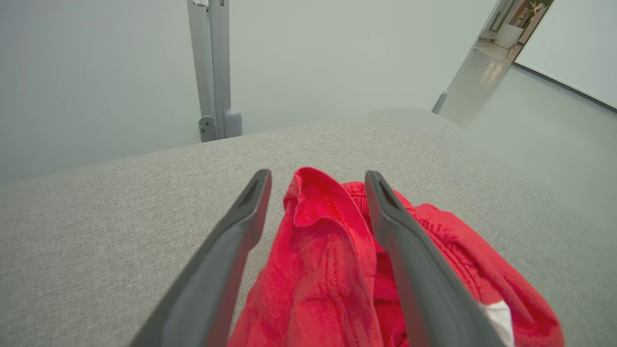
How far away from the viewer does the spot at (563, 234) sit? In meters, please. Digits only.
0.293
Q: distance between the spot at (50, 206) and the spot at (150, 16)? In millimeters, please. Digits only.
354
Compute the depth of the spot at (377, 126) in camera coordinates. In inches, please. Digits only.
16.4
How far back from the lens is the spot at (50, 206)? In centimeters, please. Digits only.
19.1
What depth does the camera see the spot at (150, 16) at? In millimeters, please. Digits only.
388
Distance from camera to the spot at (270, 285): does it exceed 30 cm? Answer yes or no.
No
